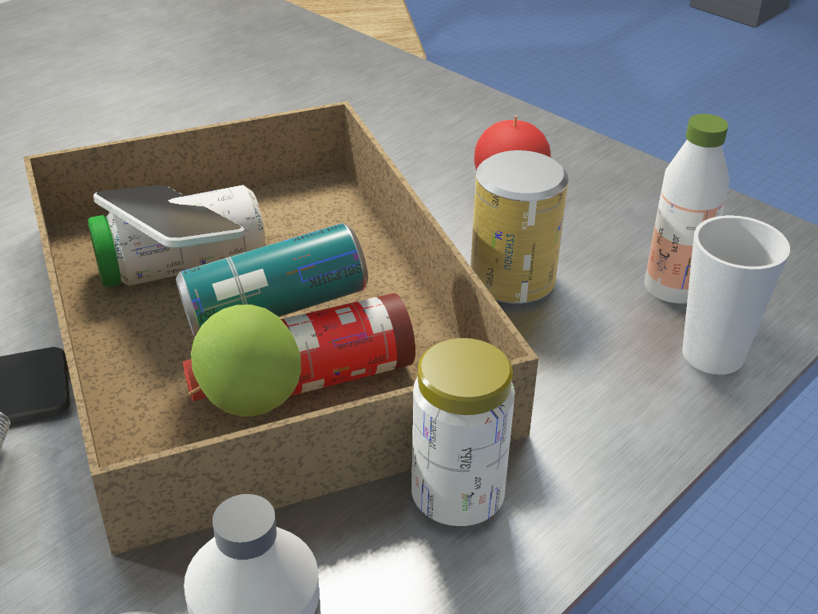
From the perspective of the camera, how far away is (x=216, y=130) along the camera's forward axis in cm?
97.0

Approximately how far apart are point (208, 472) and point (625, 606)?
0.995m

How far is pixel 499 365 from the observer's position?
2.126 feet

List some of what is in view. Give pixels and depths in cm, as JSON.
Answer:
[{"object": "jar", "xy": [462, 431], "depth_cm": 63.7}, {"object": "phone", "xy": [168, 217], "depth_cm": 84.2}]

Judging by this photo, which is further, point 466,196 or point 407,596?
point 466,196

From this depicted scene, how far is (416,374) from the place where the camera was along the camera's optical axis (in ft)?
2.664

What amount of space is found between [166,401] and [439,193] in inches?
14.39

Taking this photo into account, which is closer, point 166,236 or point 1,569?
point 1,569

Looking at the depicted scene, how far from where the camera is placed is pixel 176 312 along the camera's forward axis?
0.869 m

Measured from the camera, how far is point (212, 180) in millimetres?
999

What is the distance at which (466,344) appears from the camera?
66.3cm

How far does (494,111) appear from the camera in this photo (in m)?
1.154

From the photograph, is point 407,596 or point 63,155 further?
point 63,155

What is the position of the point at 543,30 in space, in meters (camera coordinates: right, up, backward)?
(0.390, 0.800, -3.049)

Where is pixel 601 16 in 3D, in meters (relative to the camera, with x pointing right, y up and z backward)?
(0.575, 0.865, -3.135)

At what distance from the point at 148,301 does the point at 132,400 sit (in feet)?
0.394

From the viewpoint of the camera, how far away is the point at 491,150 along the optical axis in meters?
0.982

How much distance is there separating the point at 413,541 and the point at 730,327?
291 mm
